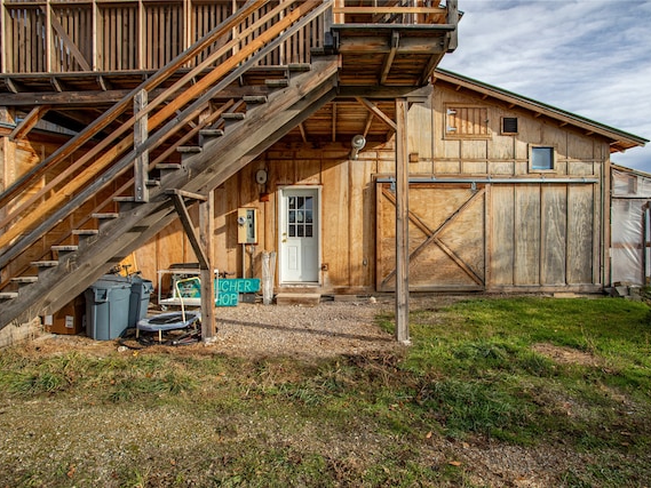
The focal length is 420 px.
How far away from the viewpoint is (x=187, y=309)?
7.65 m

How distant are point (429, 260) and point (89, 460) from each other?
24.4 ft

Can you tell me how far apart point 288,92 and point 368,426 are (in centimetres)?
390

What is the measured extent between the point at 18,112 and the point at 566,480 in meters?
8.16

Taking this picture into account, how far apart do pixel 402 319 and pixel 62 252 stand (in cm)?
417

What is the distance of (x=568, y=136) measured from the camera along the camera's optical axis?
9.16 m

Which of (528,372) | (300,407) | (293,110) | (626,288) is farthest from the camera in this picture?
(626,288)

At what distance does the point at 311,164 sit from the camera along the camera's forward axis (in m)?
9.05

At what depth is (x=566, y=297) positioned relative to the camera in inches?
351

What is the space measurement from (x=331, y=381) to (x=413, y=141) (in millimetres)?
6380

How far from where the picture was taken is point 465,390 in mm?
3828

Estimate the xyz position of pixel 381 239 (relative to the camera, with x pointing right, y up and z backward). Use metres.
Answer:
(1.21, 0.10, -8.97)

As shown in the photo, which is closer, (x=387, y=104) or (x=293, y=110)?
(x=293, y=110)

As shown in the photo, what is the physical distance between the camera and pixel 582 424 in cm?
328

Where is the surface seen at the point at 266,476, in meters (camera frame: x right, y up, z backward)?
(-0.37, -1.45, -2.61)

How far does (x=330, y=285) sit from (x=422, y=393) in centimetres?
529

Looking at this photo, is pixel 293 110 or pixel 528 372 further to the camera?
pixel 293 110

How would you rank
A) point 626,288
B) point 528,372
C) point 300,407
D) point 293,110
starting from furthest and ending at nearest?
point 626,288 → point 293,110 → point 528,372 → point 300,407

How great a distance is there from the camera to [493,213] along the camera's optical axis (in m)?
9.14

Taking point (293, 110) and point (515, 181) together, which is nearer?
point (293, 110)

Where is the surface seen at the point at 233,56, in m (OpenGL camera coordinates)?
(-1.06, 2.19, -4.90)

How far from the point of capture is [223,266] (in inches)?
360

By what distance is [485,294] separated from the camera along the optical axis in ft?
29.8
